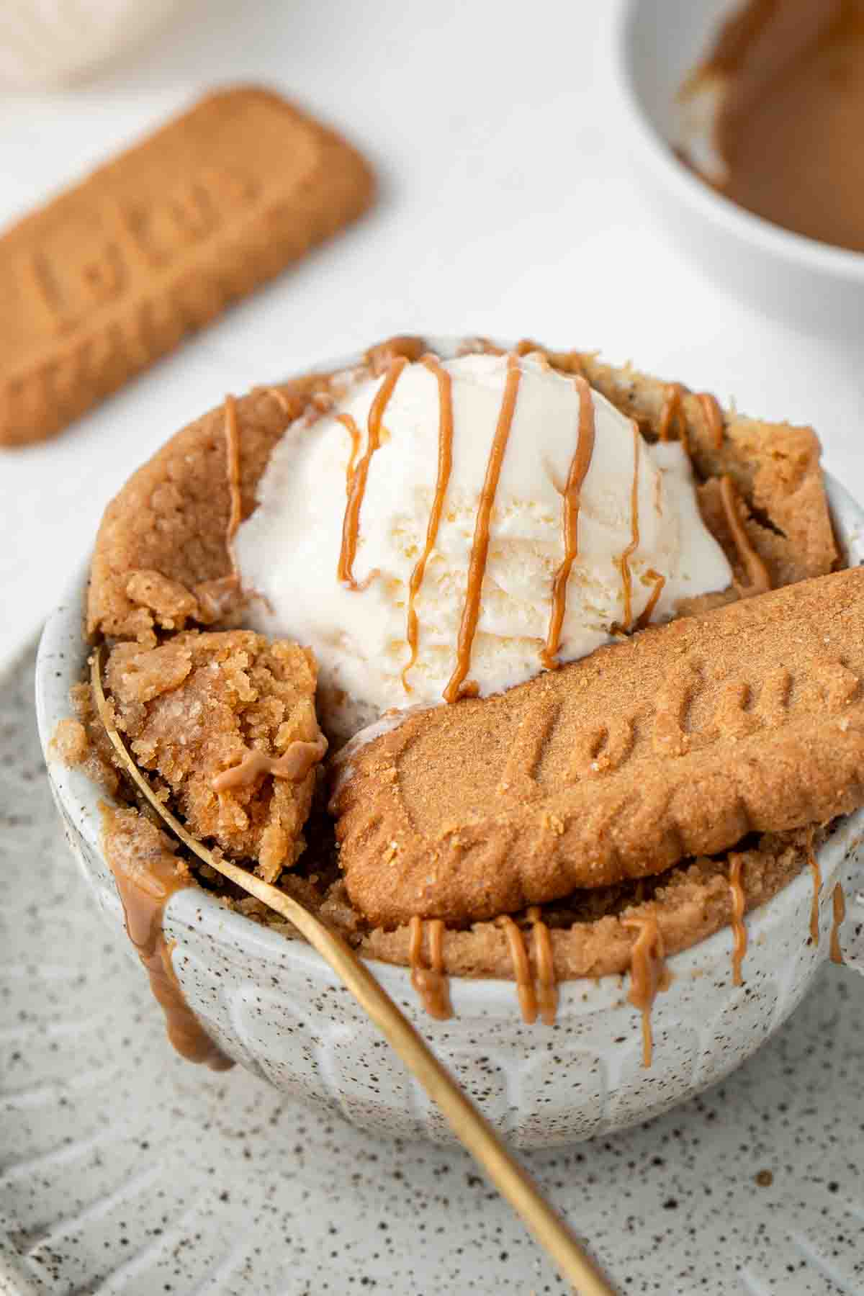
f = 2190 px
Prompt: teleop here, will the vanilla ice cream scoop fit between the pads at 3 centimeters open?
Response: no

